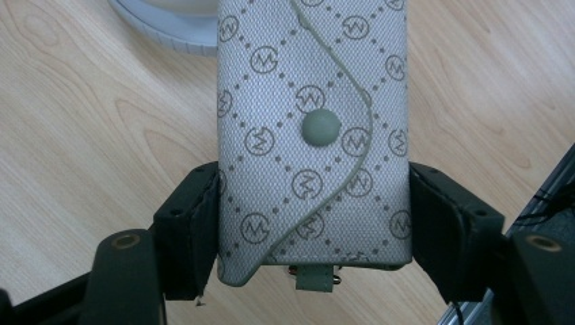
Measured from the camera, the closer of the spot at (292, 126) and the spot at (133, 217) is the spot at (292, 126).
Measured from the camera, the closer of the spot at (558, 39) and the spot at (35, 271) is the spot at (35, 271).
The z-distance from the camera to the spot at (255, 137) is eight centimetres.
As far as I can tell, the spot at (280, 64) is eight centimetres from the camera.
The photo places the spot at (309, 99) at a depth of eight centimetres.
